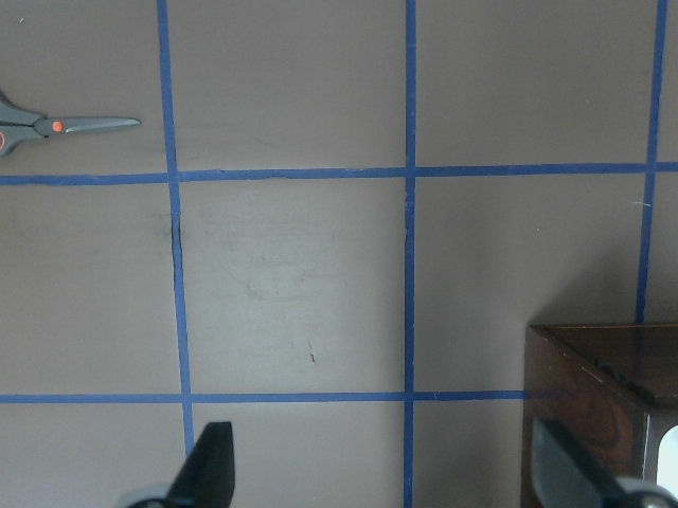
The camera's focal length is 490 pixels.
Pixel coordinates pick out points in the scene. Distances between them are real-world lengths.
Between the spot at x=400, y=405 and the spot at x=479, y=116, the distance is 12.3in.
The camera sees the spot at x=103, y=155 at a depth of 19.6in.
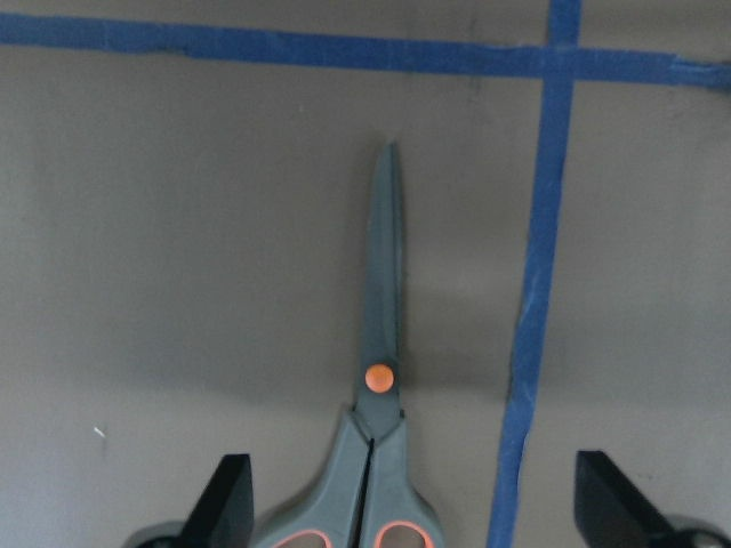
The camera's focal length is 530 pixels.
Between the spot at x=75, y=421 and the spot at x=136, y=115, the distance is 4.6in.
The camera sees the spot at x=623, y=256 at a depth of 7.3in.
